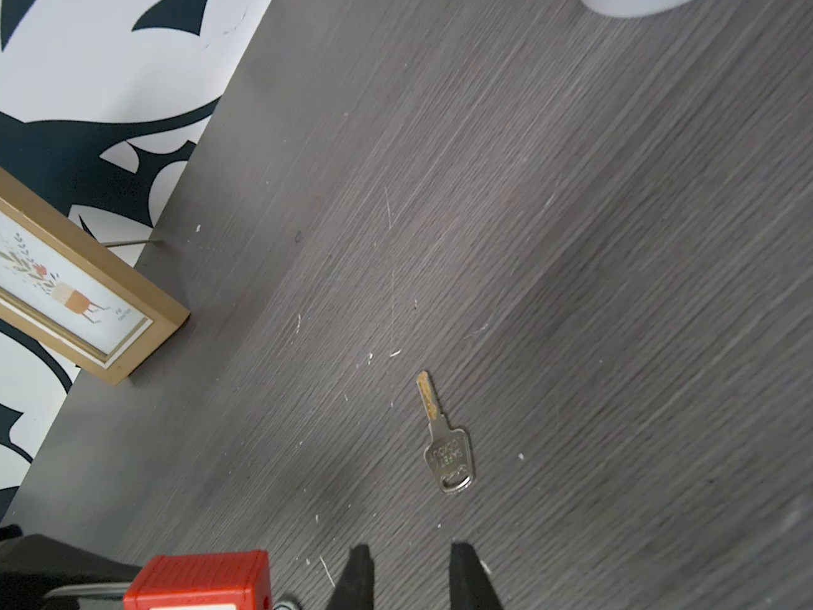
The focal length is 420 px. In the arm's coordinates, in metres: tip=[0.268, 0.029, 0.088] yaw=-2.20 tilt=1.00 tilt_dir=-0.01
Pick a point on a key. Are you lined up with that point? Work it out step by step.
Key: at (447, 446)
Where the gripper would land if lowered straight down: (554, 524)
Gap right in the picture ≈ -0.043 m
Gap up in the picture ≈ 0.025 m
Picture right, in the arm's axes = (cos(yaw), sin(yaw)) = (cos(-2.20), sin(-2.20)) = (-0.589, -0.808)
Picture up, in the arm's axes = (-sin(yaw), cos(yaw)) = (0.808, -0.589)
Move = gap right · picture right + gap up · picture up = -0.043 · (-0.589, -0.808) + 0.025 · (0.808, -0.589) = (0.046, 0.020) m
Target = tip + move = (0.268, 0.029) + (0.046, 0.020) = (0.314, 0.049) m
Distance to move = √(0.046² + 0.020²) = 0.050 m
Lined up (within 0.02 m)? 0.050 ≥ 0.02, so no
